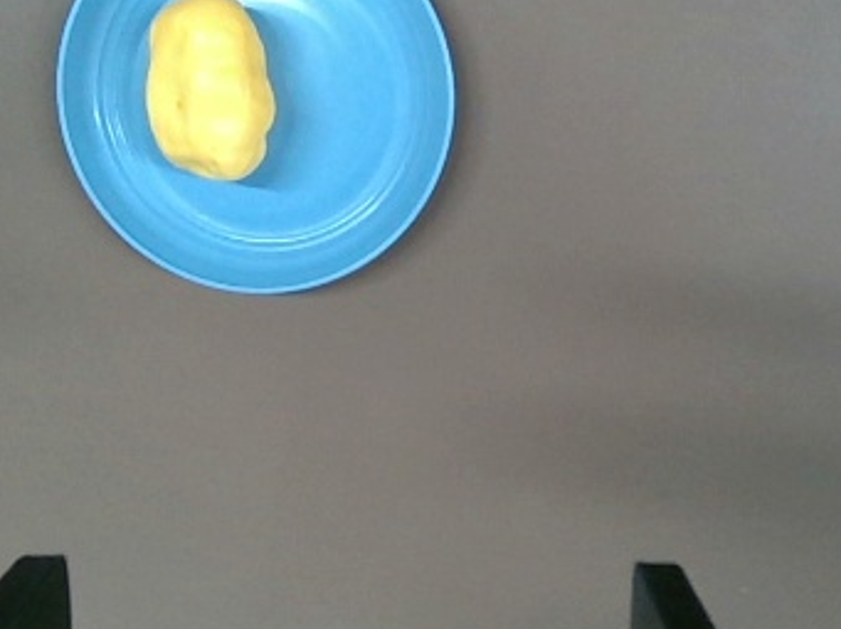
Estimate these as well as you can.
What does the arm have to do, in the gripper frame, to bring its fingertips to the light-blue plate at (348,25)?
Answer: 0.023 m left; 0.126 m up; 0.335 m forward
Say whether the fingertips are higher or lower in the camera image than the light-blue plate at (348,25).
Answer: lower
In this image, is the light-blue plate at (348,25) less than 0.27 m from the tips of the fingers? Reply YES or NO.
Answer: NO
